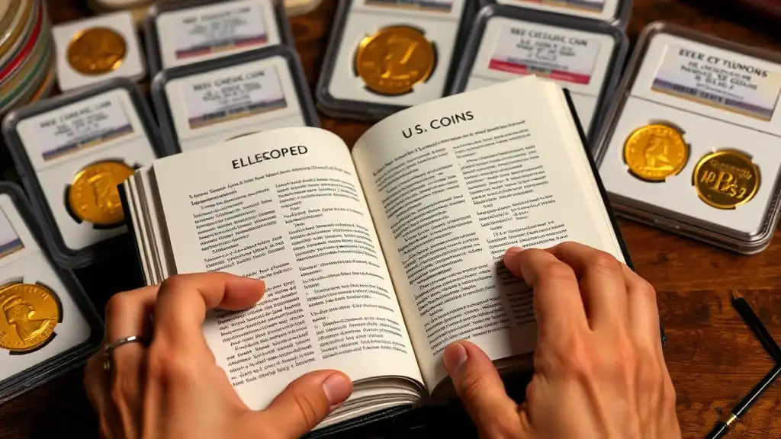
### Say which is more distant from the camera: the open book at column 375, row 237 or the plastic coin holder at column 231, row 98.
the plastic coin holder

### How much greater is the camera distance to the point at column 712, row 292 than to the point at column 558, row 348? No need to be exact.
8 centimetres

### The point at column 269, row 238 further away than the point at column 721, row 147?
nope

